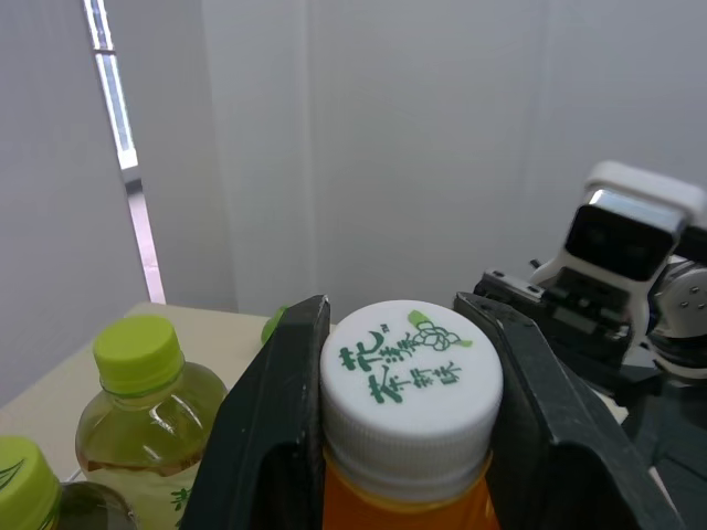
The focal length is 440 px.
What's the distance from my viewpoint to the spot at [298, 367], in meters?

about 0.068 meters

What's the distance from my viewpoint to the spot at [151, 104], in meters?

about 0.853 meters

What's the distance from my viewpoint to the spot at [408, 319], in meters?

about 0.082 meters

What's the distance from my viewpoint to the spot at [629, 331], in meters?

about 0.181 meters

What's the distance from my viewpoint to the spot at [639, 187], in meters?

about 0.173 meters

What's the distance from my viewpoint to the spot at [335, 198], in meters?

about 0.877 meters

